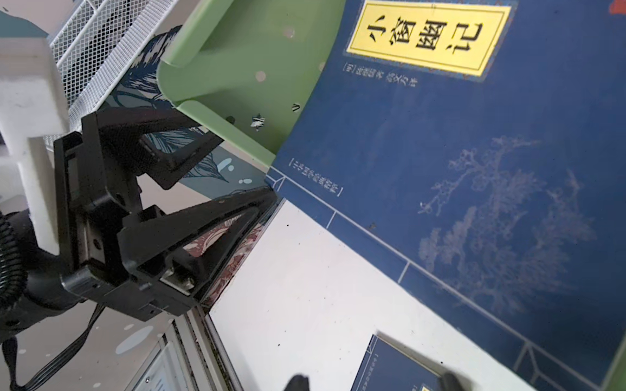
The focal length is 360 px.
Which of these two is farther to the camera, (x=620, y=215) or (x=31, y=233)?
(x=31, y=233)

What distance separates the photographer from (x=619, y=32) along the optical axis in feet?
0.351

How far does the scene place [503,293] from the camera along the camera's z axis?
0.366ft

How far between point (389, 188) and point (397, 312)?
325 millimetres

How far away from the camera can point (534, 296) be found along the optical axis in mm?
105

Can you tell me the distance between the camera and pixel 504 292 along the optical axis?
11.1cm

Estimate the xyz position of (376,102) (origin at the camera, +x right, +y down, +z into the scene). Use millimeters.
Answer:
(33, -44, 182)

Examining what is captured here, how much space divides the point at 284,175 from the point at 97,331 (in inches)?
24.67

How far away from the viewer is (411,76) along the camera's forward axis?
0.559 feet

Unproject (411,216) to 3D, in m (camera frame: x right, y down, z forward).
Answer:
(0.041, 0.008, 0.146)

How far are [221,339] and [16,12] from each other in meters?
0.490

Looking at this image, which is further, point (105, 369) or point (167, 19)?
point (105, 369)

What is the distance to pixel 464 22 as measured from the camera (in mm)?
156

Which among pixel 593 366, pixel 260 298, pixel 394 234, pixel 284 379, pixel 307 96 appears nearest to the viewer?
pixel 593 366

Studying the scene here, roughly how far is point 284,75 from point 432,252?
5.53 inches

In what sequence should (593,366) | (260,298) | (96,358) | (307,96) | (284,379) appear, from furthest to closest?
1. (96,358)
2. (260,298)
3. (284,379)
4. (307,96)
5. (593,366)

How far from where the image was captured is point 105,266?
205 millimetres

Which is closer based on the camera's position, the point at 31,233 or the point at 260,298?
the point at 31,233

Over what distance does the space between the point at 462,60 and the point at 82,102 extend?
0.483 meters

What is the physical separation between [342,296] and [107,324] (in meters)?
0.432

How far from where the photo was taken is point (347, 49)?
212 millimetres

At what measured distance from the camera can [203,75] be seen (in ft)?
0.658

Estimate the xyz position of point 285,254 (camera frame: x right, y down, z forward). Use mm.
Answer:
(-40, 91, 621)
